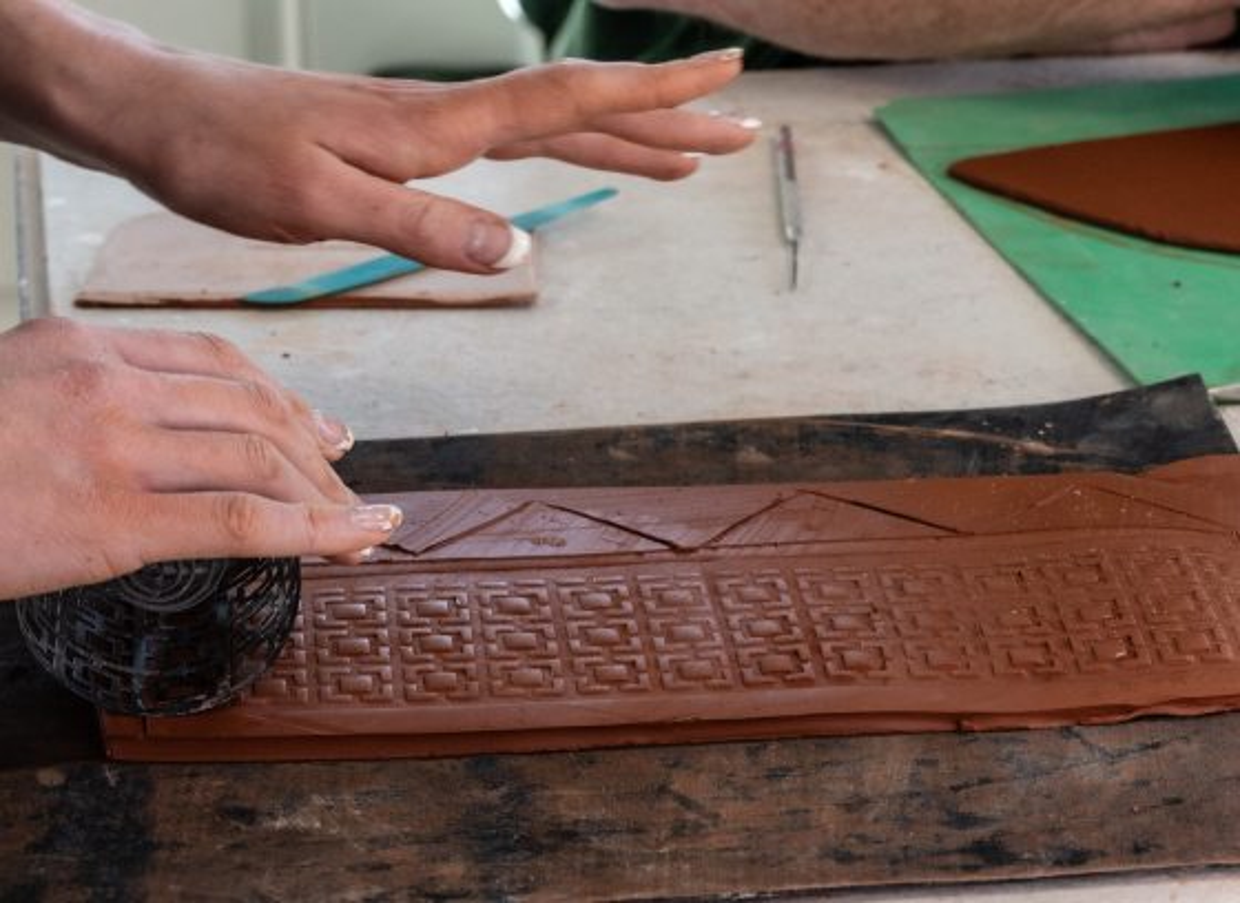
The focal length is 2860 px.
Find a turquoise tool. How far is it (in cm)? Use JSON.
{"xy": [406, 264], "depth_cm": 127.3}
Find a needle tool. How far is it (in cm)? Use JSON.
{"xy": [789, 200], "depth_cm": 135.0}
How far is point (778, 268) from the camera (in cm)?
130.3
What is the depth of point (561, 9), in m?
1.684
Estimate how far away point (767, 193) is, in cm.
137.4
